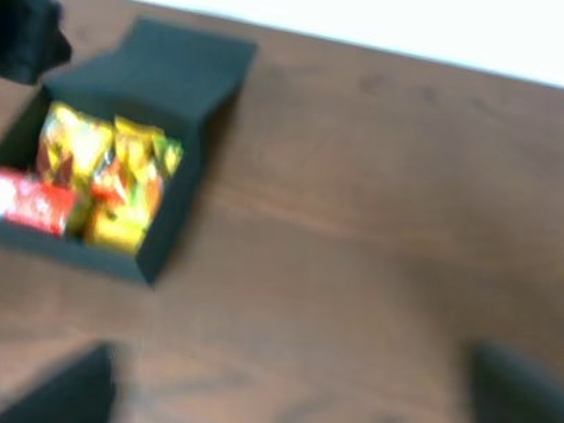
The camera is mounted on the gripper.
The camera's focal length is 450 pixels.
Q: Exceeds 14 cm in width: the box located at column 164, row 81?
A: yep
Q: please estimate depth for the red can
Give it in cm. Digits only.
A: 45.5
